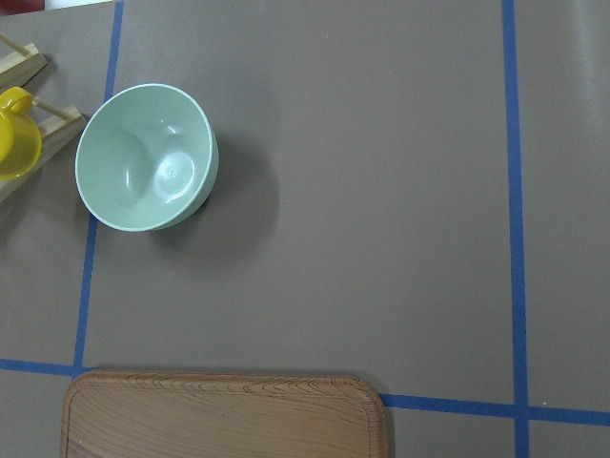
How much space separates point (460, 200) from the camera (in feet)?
1.229

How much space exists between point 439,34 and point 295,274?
0.253m

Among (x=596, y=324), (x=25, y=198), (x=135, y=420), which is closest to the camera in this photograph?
(x=596, y=324)

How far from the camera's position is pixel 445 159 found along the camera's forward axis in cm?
38.3

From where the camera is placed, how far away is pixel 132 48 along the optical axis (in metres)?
0.479

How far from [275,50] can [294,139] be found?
0.317 ft

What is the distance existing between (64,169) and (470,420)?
46.0 cm

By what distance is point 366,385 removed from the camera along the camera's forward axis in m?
0.363

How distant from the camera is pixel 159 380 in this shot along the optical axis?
1.311 ft

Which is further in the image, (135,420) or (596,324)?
(135,420)

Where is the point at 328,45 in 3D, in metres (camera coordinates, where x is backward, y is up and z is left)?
(-0.427, 0.179, -0.022)

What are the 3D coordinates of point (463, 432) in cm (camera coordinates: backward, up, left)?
(-34.7, -15.7, -12.4)

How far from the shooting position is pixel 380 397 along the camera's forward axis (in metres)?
0.364

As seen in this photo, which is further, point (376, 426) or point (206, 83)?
point (206, 83)

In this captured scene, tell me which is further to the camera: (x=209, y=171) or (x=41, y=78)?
(x=41, y=78)

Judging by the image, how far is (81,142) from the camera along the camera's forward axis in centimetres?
40.5

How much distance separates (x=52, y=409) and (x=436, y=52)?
1.629 feet

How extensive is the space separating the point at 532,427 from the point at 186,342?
0.973 feet

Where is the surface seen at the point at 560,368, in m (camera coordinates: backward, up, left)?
(-0.338, -0.105, -0.195)

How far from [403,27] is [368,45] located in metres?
0.036

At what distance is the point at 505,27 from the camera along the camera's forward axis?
1.278 feet

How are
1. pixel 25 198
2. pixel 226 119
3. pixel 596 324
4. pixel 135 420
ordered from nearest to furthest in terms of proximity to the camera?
pixel 596 324, pixel 135 420, pixel 226 119, pixel 25 198

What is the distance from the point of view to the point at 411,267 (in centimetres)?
37.6
